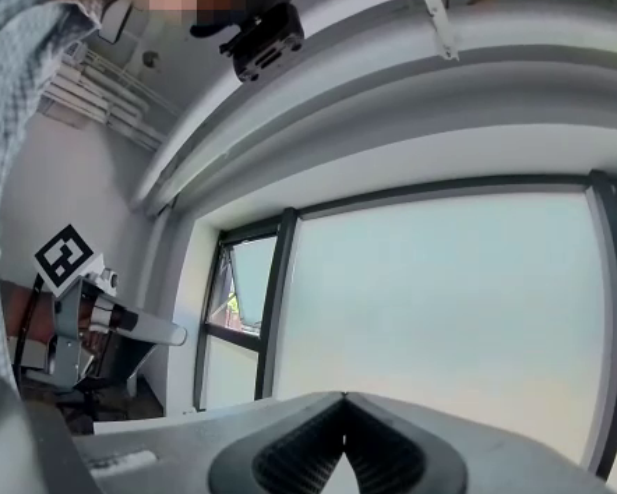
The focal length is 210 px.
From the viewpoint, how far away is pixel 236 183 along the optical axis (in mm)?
1493

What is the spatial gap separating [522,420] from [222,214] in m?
2.118

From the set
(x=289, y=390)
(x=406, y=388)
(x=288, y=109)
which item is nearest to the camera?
(x=406, y=388)

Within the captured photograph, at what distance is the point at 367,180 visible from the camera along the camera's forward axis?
3.298 feet

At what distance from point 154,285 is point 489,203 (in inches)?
108.80

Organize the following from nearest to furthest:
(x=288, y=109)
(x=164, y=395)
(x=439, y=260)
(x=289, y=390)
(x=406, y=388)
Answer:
(x=406, y=388), (x=439, y=260), (x=288, y=109), (x=289, y=390), (x=164, y=395)

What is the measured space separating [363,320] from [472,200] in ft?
2.521

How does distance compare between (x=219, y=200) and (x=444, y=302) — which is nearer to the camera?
(x=444, y=302)

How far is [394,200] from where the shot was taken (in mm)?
1023

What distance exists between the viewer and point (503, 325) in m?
0.544

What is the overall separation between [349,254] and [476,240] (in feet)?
2.044

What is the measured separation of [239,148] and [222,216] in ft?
1.960

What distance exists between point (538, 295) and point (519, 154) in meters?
0.553

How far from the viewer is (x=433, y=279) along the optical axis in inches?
30.99

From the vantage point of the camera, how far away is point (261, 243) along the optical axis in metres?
1.642

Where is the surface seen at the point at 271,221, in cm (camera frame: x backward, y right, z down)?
(-156.1, -26.8, -18.8)

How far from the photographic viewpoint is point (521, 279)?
558 millimetres

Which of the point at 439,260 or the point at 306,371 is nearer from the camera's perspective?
the point at 439,260

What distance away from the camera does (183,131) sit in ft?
3.705

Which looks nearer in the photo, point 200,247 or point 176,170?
point 176,170

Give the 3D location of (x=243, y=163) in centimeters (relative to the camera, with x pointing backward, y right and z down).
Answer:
(-144.5, -44.8, -57.1)

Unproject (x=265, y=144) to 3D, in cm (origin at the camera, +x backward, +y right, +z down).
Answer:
(-123.6, -25.9, -60.6)

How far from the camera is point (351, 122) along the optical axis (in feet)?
3.115
